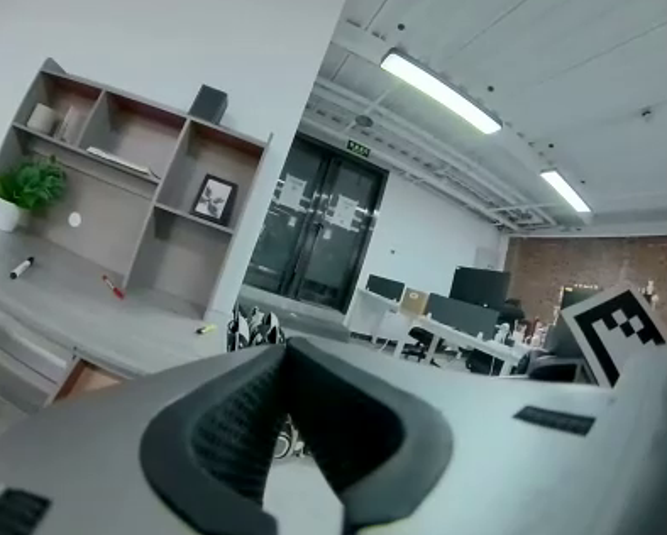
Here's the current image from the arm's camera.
- Which of the surface at <71, 134> or the surface at <319, 131> is the shorter distance from the camera?
- I'd say the surface at <71, 134>.
- distance from camera to the surface at <447, 358>, in cm?
- Close to 390 centimeters.
- Estimate the distance from the camera to the surface at <435, 151>. I need it in cm.
- I'd estimate 306 centimeters.
- I'd like to know the distance between the surface at <330, 219> and the surface at <403, 209>. I need it in cm.
- Around 125 centimeters.
- At what distance from the camera does the surface at <403, 209> appear, in cm?
- Roughly 407 centimeters from the viewpoint.
- Does the surface at <330, 219> appear deeper in the image than the surface at <493, 349>? Reply YES or NO.
- YES.
- how far between the surface at <435, 151> and the surface at <71, 134>
I need it in cm.
- Estimated: 356 centimeters.
